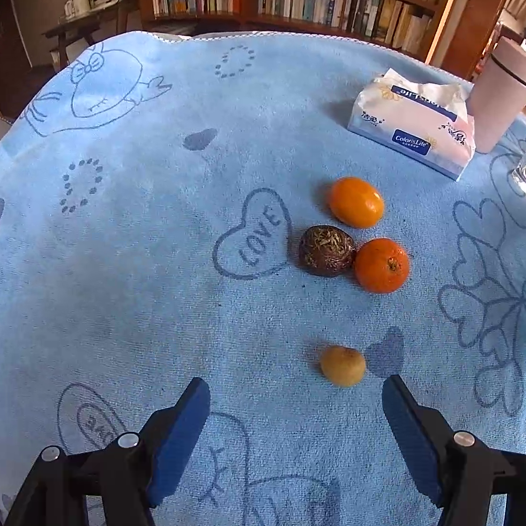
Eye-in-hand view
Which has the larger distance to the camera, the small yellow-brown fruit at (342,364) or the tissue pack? The tissue pack.
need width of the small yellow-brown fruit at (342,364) 28 mm.
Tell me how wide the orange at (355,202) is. 43 mm.
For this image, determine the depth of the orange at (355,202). 204 mm.
